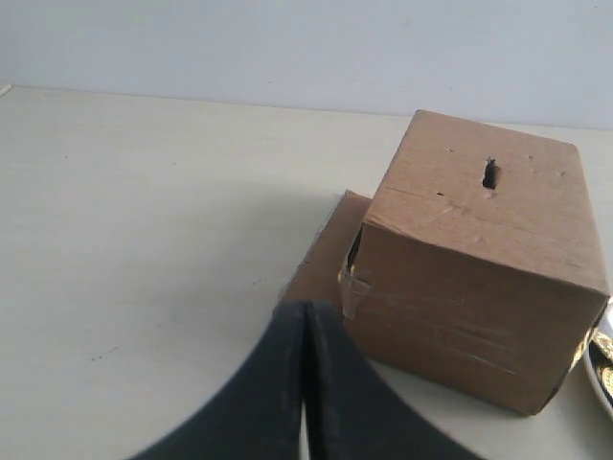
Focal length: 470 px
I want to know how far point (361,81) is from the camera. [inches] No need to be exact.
about 25 inches
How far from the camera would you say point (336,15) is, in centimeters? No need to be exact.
about 59 centimeters
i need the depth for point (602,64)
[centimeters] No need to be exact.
about 62 centimeters
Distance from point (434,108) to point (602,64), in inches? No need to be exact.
about 9 inches
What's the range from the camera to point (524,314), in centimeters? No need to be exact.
about 26 centimeters
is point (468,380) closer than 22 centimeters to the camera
no
